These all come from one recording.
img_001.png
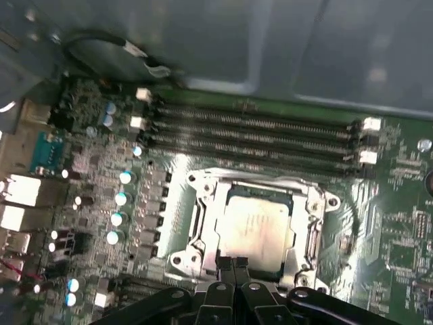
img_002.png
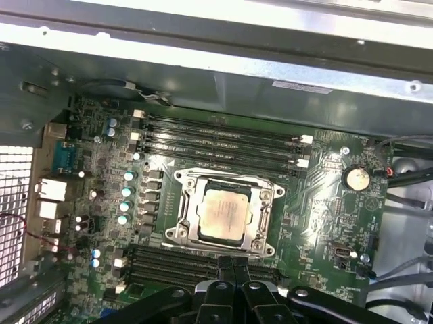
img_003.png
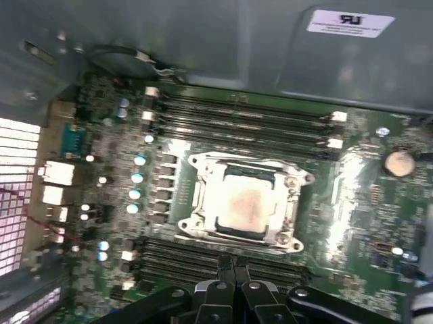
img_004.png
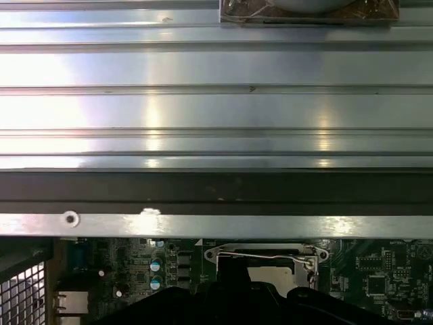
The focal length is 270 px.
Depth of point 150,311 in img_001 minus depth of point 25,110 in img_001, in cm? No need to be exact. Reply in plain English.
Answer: Approximately -9 centimetres.
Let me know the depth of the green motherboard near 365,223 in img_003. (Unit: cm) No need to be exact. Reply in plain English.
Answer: Looks like 21 centimetres.
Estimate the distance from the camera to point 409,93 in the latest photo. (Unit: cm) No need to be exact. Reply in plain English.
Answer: About 25 centimetres from the camera.
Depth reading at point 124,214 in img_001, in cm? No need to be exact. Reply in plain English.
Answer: 19 centimetres or so.
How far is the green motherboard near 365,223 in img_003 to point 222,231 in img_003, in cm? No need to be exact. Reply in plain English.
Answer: That's roughly 12 centimetres.
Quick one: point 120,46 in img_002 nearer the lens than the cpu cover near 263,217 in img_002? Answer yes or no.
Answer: Yes
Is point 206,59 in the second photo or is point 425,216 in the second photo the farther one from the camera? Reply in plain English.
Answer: Point 425,216 in the second photo sits farther back.
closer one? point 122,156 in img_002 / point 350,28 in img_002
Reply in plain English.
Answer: It's point 350,28 in img_002.
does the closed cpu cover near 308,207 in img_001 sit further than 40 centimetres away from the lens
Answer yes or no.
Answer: No
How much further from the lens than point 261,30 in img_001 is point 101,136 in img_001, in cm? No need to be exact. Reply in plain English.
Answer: Something like 8 centimetres.
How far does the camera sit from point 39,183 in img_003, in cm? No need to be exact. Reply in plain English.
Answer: The camera is 21 centimetres from point 39,183 in img_003.
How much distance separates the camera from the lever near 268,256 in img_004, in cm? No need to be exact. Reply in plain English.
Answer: The lever near 268,256 in img_004 sits about 22 centimetres away.
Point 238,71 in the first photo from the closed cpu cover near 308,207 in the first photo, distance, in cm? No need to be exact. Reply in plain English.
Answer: 9 centimetres
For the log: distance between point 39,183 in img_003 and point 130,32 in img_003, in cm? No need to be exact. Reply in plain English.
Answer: Around 14 centimetres, point to point.
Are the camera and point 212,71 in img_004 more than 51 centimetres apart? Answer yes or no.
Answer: No
